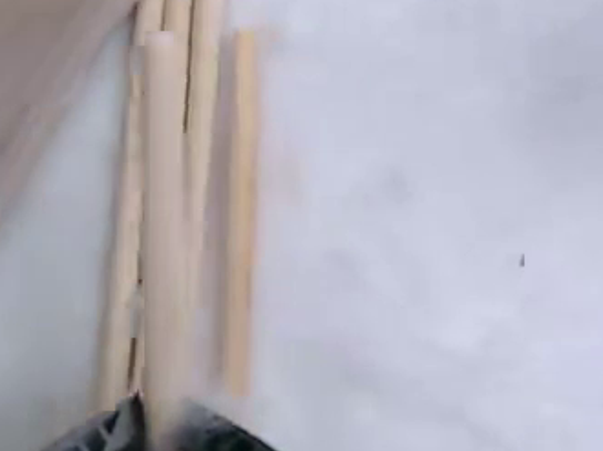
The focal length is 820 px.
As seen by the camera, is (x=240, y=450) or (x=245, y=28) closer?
(x=240, y=450)

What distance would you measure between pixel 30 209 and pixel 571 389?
0.383 feet

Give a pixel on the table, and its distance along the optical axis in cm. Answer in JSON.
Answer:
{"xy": [514, 300], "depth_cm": 17.0}

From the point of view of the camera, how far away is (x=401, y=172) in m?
0.166

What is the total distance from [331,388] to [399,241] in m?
0.034

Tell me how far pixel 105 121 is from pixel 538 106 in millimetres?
84

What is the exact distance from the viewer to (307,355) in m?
0.172

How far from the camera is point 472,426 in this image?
6.83 inches

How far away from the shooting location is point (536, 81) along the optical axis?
16.4 cm

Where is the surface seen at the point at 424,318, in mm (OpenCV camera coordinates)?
(25, 19, 171)

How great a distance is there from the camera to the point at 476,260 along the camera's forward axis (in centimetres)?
16.9

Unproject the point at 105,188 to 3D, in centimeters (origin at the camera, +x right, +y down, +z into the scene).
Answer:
(-4.1, -0.8, 16.9)

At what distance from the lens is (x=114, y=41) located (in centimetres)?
16.4

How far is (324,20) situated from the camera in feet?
0.534

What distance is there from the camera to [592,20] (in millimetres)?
163

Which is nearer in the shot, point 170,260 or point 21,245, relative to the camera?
point 170,260
